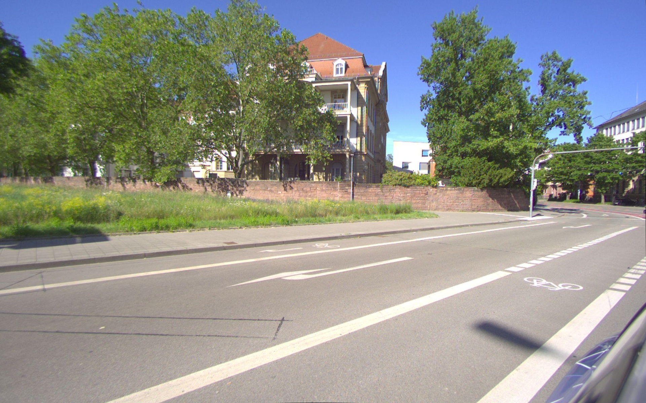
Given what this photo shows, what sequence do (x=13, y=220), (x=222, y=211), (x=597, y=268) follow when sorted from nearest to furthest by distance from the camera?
(x=597, y=268) < (x=13, y=220) < (x=222, y=211)

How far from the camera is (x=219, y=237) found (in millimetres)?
10332

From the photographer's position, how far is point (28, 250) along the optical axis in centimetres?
768

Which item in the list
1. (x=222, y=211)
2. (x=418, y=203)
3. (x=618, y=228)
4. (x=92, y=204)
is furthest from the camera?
(x=418, y=203)

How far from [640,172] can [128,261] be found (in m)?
84.7

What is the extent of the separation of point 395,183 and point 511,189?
13658 millimetres

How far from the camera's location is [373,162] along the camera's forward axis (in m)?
51.1

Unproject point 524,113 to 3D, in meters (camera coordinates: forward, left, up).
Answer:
(34.33, -21.14, 8.33)

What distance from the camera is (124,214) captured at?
39.2 ft

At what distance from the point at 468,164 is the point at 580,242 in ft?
80.1

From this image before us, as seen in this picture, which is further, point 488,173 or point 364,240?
point 488,173

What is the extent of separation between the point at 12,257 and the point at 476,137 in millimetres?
35811

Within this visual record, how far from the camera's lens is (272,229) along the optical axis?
12.8 meters

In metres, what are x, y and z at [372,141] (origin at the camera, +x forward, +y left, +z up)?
(49.14, -7.88, 8.00)

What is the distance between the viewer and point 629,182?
76.1 metres

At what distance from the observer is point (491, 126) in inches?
1491

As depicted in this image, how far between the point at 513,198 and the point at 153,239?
116ft

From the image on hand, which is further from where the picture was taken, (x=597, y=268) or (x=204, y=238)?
(x=204, y=238)

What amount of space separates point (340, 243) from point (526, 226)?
12.9m

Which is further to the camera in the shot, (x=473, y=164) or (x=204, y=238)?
(x=473, y=164)

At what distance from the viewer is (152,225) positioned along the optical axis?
10.9 metres

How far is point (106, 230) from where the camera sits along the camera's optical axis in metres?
10.2

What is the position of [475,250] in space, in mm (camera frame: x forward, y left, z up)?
(9739, -4564, -1475)
